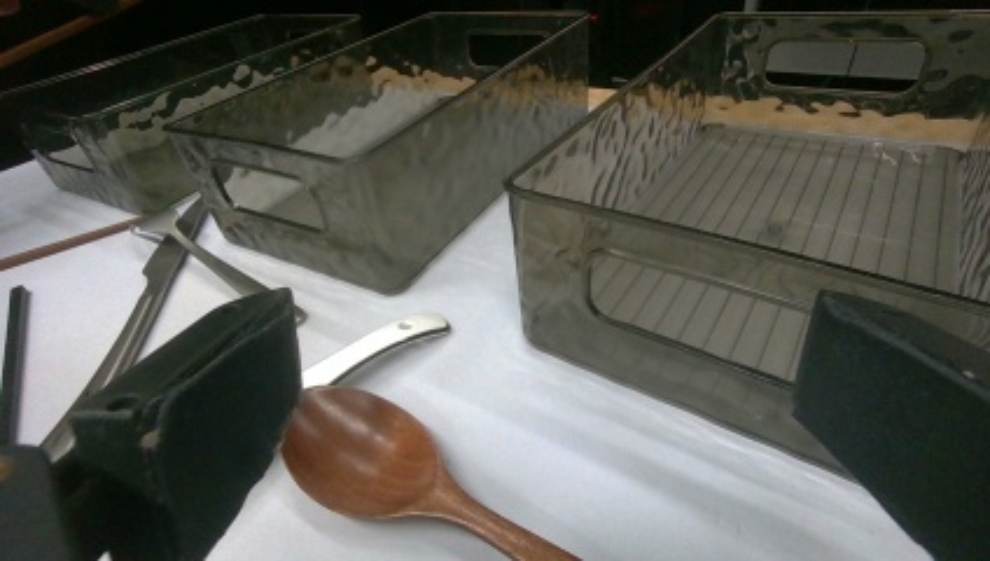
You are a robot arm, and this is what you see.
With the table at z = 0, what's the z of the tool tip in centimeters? I'd estimate 8.6 cm.
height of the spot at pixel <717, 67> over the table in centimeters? It's 4.3 cm up.
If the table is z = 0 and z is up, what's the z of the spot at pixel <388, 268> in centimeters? It's 1.7 cm up.
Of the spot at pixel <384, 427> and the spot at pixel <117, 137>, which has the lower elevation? The spot at pixel <384, 427> is lower.
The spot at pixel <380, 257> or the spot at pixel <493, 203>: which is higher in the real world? The spot at pixel <380, 257> is higher.
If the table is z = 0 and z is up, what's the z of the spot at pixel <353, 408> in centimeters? Its height is 2.0 cm.
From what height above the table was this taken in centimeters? The camera is at 16.2 cm.
